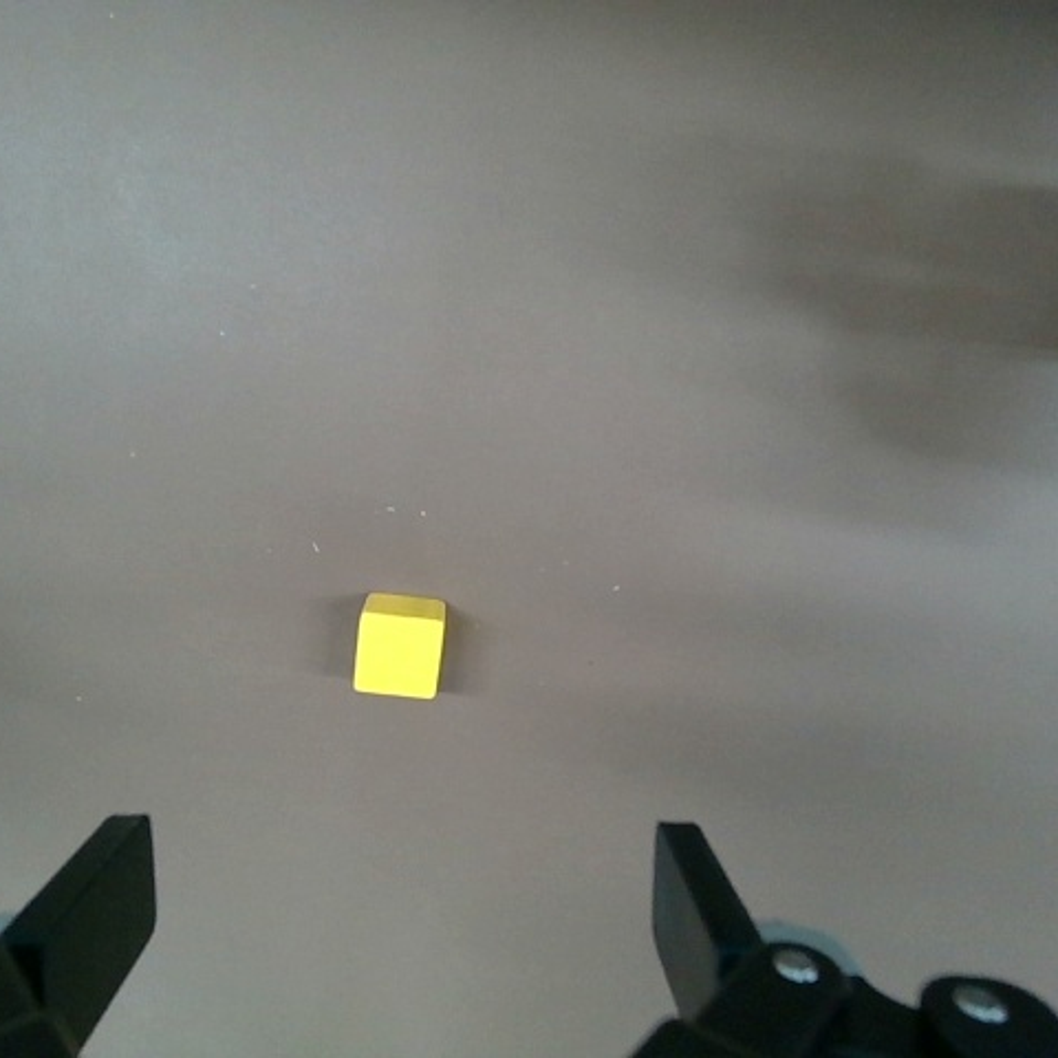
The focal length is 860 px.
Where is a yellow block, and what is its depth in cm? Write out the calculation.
Pixel: (402, 627)
Opposite edges: (357, 641), (442, 650)
Apparent size = sqrt((442 - 357)^2 + (650 - 641)^2) = 85 px
Real size ≈ 5.0 cm
Distance = focal length * real size / apparent size = 860 * 5.0 / 85 = 50.6 cm
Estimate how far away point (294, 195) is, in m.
0.51
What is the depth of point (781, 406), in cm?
52.0
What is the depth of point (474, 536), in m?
0.54
